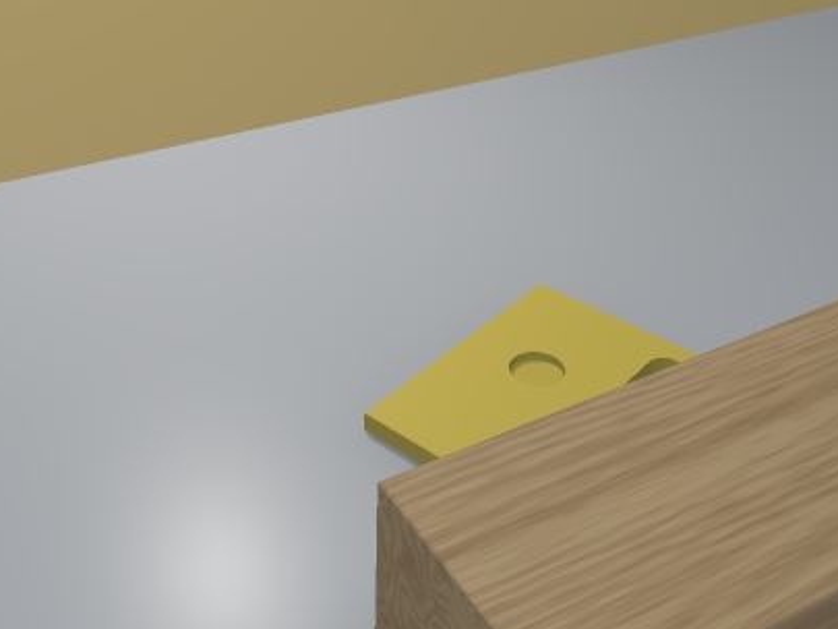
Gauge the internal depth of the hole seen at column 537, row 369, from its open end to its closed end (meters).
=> 0.004 metres
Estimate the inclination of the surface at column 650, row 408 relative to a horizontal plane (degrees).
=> 0 degrees
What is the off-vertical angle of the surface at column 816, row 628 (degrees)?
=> 0 degrees
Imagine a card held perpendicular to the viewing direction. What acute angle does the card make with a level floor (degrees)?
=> 54 degrees
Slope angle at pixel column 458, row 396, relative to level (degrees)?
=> 0 degrees
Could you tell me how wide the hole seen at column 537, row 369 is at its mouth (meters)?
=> 0.027 metres
